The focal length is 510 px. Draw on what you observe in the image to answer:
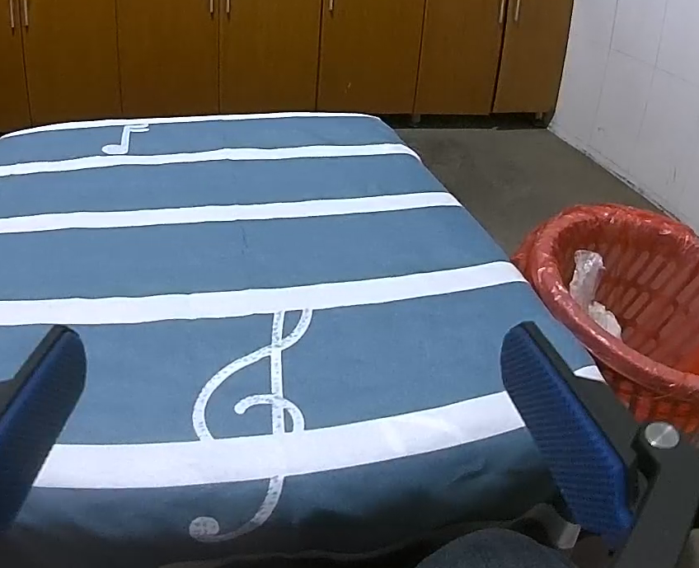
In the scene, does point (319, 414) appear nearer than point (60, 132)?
Yes

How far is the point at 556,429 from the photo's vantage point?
0.089 meters

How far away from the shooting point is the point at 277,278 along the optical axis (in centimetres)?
37.8

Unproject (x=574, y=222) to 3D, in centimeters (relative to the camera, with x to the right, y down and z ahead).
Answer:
(23.4, -5.5, 48.7)

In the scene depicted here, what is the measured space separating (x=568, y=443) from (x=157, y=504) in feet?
0.689

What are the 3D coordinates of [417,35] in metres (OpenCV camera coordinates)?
(0.283, -0.951, 1.787)

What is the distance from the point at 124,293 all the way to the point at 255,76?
1594 millimetres

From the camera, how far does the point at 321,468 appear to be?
0.830 ft

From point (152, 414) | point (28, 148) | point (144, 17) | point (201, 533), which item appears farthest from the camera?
point (144, 17)

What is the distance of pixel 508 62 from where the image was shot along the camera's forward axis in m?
1.955

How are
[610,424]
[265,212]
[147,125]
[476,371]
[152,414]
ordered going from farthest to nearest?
[147,125] > [265,212] > [476,371] > [152,414] > [610,424]

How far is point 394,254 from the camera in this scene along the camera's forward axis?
417mm

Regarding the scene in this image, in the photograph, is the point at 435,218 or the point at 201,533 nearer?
the point at 201,533

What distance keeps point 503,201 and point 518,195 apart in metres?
0.087

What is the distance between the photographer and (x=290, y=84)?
178.2 cm

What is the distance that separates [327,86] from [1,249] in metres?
1.656

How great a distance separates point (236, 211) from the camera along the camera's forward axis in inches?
17.84

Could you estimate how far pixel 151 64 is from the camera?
158.6 centimetres

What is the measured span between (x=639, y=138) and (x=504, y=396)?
1.847 meters

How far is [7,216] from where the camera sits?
398mm

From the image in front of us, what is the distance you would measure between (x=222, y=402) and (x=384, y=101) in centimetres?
184.2

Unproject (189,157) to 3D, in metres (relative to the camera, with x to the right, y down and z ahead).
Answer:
(-0.179, -0.139, 0.536)
